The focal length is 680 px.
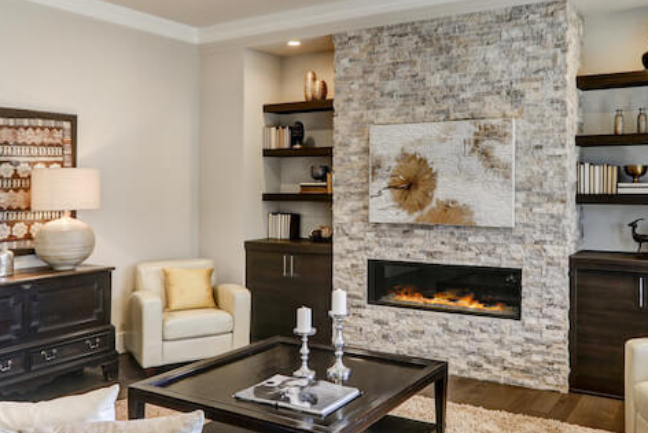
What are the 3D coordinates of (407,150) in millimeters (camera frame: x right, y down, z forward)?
(610, -488, 4926)

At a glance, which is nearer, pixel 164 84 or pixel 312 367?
pixel 312 367

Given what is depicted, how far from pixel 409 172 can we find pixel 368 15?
125 cm

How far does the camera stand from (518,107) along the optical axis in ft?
14.8

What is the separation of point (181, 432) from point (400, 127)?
11.7ft

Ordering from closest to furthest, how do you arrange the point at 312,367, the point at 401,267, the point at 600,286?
the point at 312,367, the point at 600,286, the point at 401,267

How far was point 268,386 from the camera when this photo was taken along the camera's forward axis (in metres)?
3.07

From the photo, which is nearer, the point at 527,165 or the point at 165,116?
the point at 527,165

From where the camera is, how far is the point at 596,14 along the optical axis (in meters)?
4.75

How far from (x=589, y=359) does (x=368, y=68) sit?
257 cm

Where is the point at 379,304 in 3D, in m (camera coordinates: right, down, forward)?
(0.43, 0.66, 5.19)

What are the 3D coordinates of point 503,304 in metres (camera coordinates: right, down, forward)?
(1.27, 0.61, 4.80)

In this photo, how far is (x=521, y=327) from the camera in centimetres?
460

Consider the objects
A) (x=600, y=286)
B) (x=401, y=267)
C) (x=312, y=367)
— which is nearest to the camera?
(x=312, y=367)

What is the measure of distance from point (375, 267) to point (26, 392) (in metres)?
2.54

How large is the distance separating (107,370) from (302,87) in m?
2.92

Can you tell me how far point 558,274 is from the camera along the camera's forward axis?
175 inches

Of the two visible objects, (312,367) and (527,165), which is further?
(527,165)

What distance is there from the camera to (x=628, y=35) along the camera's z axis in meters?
4.68

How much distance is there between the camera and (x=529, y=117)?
448 cm

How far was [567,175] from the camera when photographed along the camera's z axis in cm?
439

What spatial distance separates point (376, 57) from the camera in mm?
5086

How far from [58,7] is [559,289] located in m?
3.99
